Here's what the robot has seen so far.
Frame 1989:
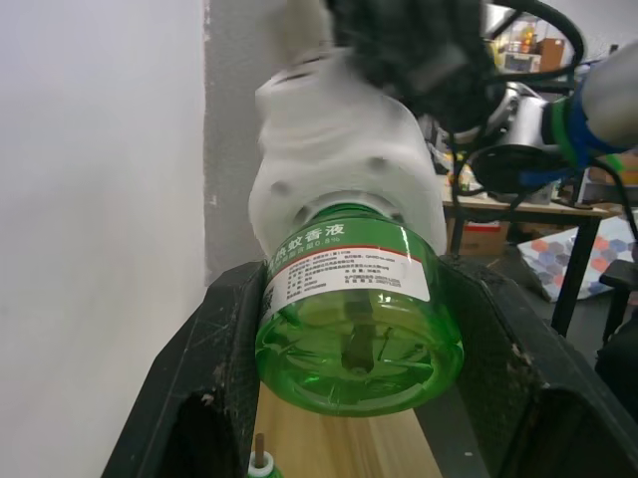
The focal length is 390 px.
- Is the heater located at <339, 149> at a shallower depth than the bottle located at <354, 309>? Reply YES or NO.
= NO
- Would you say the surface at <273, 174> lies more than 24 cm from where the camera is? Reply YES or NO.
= NO
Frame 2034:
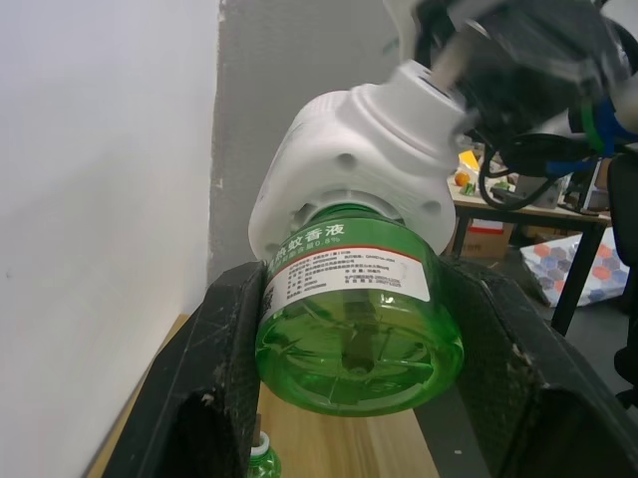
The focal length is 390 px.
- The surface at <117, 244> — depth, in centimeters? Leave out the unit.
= 32.7
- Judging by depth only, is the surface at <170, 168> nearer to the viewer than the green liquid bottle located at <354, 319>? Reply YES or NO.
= NO
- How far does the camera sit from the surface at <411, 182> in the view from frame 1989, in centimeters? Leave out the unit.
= 11.3
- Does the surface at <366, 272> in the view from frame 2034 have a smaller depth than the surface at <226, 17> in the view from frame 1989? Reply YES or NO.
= YES
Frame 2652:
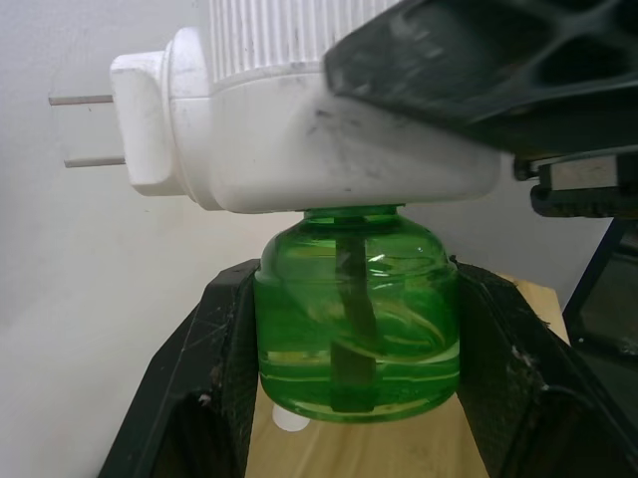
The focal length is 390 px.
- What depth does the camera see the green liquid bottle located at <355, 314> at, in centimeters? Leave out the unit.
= 6.7
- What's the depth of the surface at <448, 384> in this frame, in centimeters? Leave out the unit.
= 7.2
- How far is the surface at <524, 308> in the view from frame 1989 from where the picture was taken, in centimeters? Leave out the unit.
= 6.8
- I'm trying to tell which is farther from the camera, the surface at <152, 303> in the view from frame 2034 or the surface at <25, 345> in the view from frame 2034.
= surface at <152, 303> in the view from frame 2034
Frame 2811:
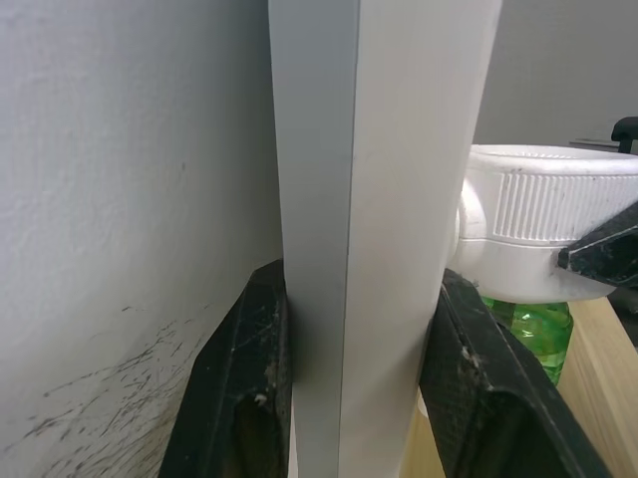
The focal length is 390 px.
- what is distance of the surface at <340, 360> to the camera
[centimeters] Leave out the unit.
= 7.2
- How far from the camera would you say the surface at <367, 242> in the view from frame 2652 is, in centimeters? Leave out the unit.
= 6.8
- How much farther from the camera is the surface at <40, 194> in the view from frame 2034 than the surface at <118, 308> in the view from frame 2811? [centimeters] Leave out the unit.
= 14.2
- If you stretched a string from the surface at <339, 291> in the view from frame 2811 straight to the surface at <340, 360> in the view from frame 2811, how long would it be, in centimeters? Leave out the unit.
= 1.5
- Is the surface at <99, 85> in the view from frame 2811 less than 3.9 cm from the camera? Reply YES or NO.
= NO
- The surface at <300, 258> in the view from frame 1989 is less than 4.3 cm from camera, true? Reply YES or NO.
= NO
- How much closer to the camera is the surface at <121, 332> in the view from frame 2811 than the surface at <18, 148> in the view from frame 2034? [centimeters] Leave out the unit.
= 11.9
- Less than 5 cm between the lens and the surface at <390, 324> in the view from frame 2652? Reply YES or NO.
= NO
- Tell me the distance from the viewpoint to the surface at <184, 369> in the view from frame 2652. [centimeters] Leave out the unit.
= 6.0
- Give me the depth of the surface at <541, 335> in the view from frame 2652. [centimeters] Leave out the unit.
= 6.3
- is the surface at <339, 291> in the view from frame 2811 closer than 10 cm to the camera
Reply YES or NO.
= YES
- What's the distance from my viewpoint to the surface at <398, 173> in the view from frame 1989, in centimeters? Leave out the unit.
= 11.2
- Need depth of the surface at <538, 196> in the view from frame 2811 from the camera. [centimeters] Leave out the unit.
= 9.0
